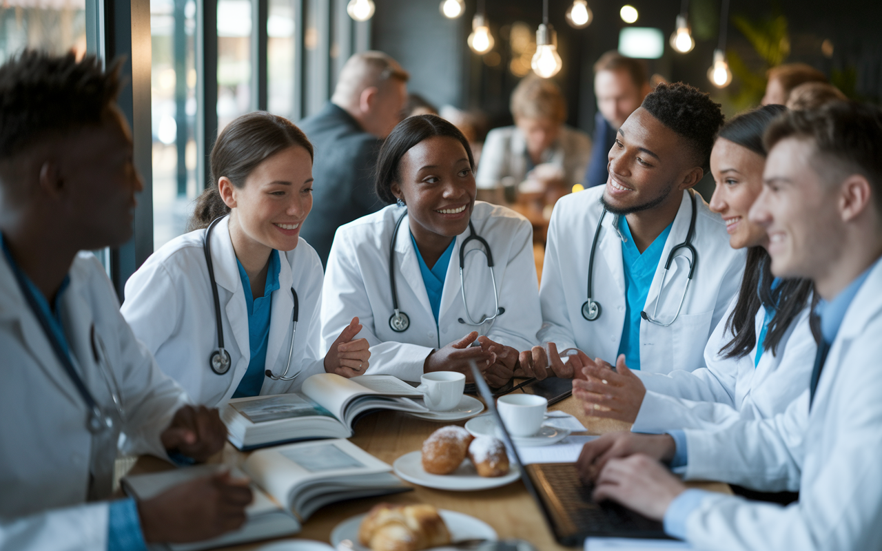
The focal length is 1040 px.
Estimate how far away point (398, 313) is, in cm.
238.3
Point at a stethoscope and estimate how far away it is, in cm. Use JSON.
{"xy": [221, 353], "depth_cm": 202.4}
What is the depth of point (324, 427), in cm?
176.9
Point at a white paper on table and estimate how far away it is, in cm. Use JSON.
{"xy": [554, 450], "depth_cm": 174.3}
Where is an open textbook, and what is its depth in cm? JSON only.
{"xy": [315, 408], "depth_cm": 185.2}
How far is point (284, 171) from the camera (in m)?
2.110
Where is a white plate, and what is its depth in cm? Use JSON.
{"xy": [453, 479], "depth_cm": 162.0}
